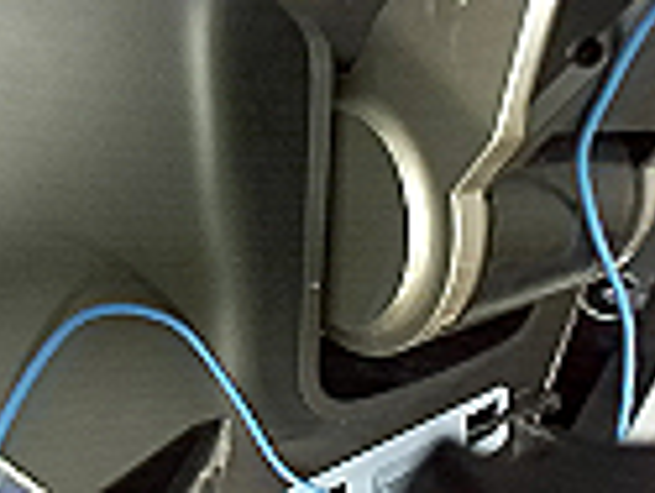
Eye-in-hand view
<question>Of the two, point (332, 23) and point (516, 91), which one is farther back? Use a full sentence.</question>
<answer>Comparing how far point (332, 23) and point (516, 91) are from the camera, the farther is point (332, 23).</answer>
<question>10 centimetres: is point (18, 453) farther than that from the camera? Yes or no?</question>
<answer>yes</answer>
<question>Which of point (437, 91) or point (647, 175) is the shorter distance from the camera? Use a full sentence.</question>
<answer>Between point (437, 91) and point (647, 175), the one closer to the camera is point (437, 91).</answer>
